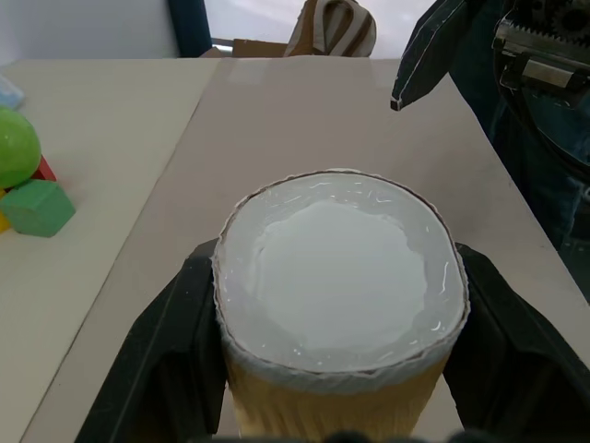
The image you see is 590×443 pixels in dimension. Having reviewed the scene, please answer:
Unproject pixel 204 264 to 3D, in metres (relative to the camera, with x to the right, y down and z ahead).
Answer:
(-0.019, 0.009, 0.076)

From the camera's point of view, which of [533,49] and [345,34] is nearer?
[533,49]

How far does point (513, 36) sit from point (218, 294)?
16.2 cm

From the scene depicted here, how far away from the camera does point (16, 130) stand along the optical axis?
1.057 ft

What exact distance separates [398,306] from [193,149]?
1.373ft

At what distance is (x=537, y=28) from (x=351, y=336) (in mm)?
155

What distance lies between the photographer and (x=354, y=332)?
6.2 centimetres

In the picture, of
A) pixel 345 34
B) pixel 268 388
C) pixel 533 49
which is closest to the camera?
pixel 268 388

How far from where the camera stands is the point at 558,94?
0.488 feet

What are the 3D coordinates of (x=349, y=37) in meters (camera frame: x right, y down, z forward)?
(0.177, -0.601, 1.181)

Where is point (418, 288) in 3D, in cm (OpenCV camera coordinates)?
(2.2, 1.2, 6.7)

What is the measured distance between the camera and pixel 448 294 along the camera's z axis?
66mm

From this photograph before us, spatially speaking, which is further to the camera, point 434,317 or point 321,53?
point 321,53

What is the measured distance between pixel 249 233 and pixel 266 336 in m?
0.022

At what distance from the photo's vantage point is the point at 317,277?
6.9 cm

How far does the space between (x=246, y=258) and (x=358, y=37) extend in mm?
1284

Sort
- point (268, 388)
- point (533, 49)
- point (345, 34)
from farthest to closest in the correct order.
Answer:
point (345, 34), point (533, 49), point (268, 388)

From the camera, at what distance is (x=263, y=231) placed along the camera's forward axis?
0.076 m

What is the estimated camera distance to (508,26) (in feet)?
0.493

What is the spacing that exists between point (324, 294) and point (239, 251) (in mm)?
19

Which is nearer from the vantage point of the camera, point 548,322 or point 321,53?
point 548,322

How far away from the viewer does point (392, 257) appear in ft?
0.234

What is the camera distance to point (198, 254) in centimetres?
8.0
